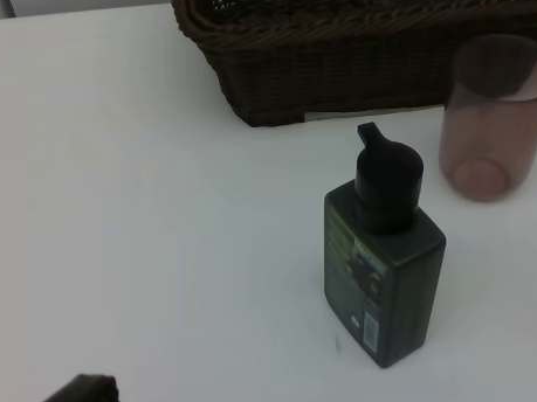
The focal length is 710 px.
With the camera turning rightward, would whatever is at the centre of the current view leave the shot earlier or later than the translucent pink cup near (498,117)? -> earlier
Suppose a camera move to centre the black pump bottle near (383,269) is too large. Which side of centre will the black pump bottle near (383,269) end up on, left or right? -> left
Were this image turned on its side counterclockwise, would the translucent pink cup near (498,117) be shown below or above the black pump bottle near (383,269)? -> above
